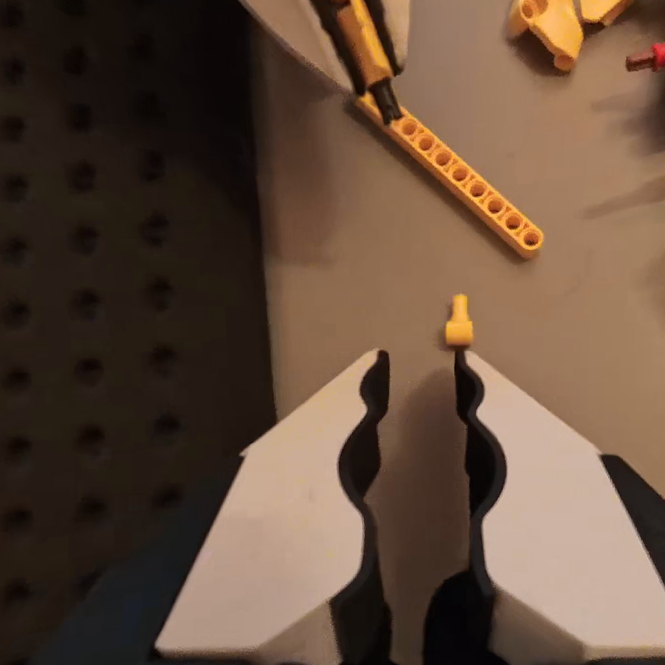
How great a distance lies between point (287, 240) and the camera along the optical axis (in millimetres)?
188

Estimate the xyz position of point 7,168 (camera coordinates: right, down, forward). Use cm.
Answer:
(-10.2, -5.1, 20.0)

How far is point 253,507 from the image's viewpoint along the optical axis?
0.276 feet

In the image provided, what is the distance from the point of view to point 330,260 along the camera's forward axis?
0.181 metres

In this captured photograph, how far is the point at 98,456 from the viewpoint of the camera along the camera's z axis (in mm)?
163

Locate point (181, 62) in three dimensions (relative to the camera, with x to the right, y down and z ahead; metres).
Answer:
(-0.046, -0.086, 0.194)

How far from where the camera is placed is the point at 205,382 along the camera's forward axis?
161mm

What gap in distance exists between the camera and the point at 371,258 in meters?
0.177

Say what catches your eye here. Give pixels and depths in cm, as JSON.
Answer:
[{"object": "long yellow holed lego beam", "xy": [463, 181], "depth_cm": 16.6}, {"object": "small yellow connector pin", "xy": [458, 322], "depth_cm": 15.5}]

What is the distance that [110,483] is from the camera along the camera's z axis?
0.522 feet

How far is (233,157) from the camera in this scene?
18.9 centimetres
